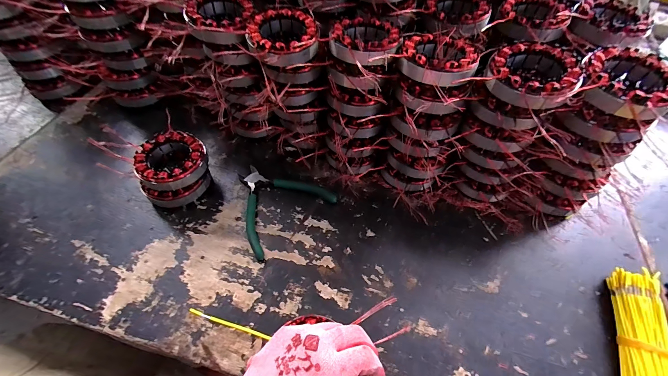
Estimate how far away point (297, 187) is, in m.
0.402
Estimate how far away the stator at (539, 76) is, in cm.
30.2
